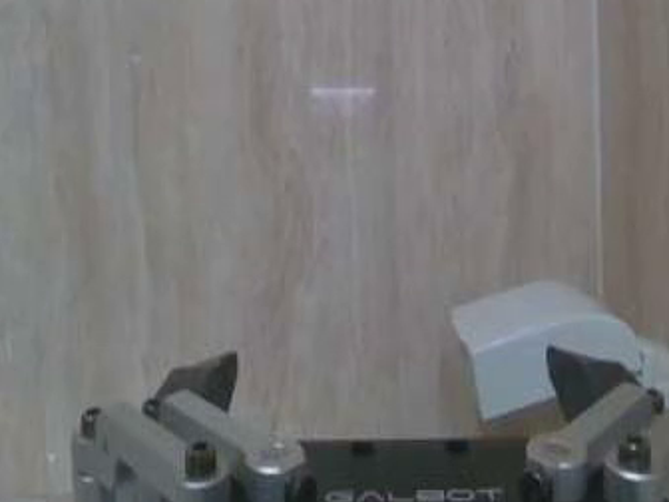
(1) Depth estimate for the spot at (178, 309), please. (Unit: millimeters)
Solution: ~539 mm
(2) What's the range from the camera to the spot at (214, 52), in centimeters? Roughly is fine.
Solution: ~53 cm
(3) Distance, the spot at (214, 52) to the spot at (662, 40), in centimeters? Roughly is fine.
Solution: ~35 cm
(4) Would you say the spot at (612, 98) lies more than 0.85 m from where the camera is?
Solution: no
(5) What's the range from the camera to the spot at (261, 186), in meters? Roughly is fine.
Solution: ~0.54 m
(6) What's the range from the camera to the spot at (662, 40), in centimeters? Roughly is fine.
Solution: ~46 cm
